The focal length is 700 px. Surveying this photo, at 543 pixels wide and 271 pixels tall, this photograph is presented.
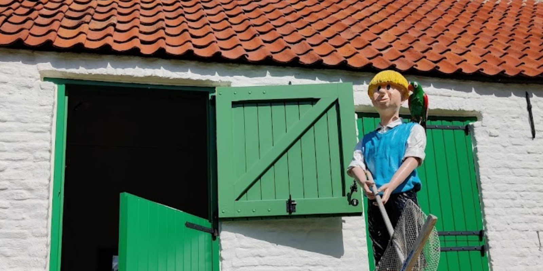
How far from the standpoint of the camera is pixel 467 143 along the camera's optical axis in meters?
6.17

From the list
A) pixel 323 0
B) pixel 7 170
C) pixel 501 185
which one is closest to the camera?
pixel 7 170

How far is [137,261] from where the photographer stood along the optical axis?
4.10 m

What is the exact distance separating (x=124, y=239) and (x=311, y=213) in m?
1.79

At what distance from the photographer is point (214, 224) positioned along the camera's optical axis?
5.45 meters

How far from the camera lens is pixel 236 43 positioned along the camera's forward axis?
5996 mm

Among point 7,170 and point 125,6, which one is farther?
point 125,6

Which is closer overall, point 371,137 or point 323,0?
point 371,137

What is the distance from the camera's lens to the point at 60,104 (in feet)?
17.9

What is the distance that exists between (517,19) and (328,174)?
12.3 ft

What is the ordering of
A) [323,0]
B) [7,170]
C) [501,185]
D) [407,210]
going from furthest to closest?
[323,0], [501,185], [7,170], [407,210]

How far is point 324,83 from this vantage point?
19.0 feet

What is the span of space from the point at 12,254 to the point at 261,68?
2.42 meters

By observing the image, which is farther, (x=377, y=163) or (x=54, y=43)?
(x=54, y=43)

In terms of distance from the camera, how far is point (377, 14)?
7.30 metres

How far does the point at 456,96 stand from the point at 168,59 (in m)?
2.57

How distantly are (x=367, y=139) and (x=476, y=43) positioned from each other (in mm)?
3135

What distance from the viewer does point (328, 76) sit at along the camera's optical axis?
6.02 meters

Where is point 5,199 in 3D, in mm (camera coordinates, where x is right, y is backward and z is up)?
(-1924, -5094, -460)

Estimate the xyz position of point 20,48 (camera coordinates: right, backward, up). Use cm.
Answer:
(-195, -546, 67)

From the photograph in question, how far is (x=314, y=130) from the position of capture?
5.58m

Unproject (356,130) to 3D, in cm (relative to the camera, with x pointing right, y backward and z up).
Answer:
(72, -591, 4)

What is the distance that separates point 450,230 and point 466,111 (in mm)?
1119
